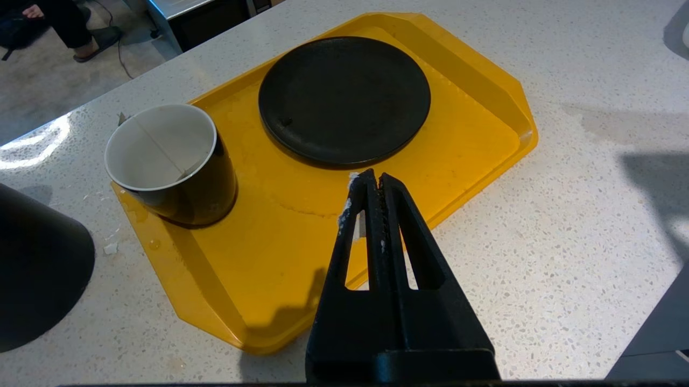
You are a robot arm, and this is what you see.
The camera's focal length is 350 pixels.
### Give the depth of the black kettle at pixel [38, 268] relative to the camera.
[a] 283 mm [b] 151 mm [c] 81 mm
a

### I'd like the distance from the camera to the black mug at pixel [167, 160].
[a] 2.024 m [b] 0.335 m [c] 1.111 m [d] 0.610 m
b

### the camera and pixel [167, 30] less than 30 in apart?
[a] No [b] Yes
a

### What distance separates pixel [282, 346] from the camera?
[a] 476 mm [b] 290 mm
b

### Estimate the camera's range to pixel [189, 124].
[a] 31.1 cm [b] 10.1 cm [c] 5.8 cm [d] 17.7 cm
a

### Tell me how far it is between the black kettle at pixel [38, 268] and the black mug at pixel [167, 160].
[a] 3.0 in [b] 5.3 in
b

